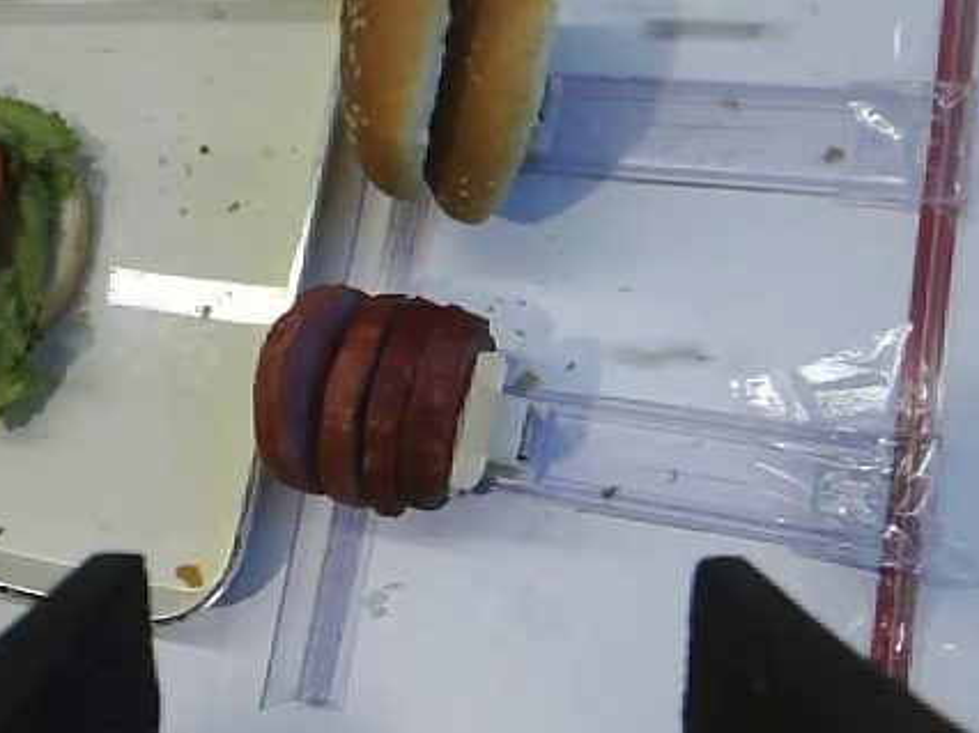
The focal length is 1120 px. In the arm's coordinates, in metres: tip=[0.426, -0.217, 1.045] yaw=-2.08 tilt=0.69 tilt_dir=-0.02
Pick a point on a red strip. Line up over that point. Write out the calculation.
Red strip: pixel (913, 531)
Where the gripper would land: (701, 605)
Error right in the image ≈ 0.060 m
Error up in the image ≈ 0.021 m
Image right, in the arm's axes = (cos(yaw), sin(yaw)) = (cos(-2.08), sin(-2.08)) = (-0.487, -0.873)
Image up, in the arm's axes = (-sin(yaw), cos(yaw)) = (0.873, -0.487)
Move = error right · image right + error up · image up = 0.060 · (-0.487, -0.873) + 0.021 · (0.873, -0.487) = (-0.011, -0.063) m
Target = tip + move = (0.426, -0.217) + (-0.011, -0.063) = (0.415, -0.280) m
Distance to move = √((-0.011)² + (-0.063)²) = 0.064 m
Lined up already (within 0.02 m)? 0.064 ≥ 0.02, so no
